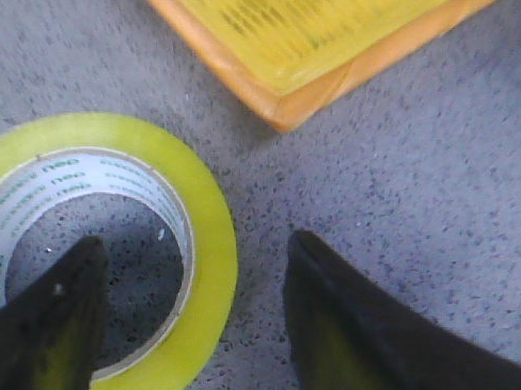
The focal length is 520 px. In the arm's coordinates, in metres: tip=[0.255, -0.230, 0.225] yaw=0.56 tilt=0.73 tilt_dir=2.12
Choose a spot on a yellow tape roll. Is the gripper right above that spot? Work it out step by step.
Yellow tape roll: at (59, 159)
Where the gripper would land: (182, 315)
Offset right in the image ≈ -0.049 m
Offset up in the image ≈ 0.056 m
Image right, in the arm's axes = (cos(yaw), sin(yaw)) = (cos(0.56), sin(0.56)) = (0.847, 0.531)
Image up, in the arm's axes = (-sin(yaw), cos(yaw)) = (-0.531, 0.847)
Move = offset right × image right + offset up × image up = -0.049 × (0.847, 0.531) + 0.056 × (-0.531, 0.847) = (-0.071, 0.021) m
Target = tip + move = (0.255, -0.230) + (-0.071, 0.021) = (0.184, -0.209) m
Distance to move = √((-0.071)² + 0.021²) = 0.074 m
Lined up (within 0.02 m)? 0.074 ≥ 0.02, so no
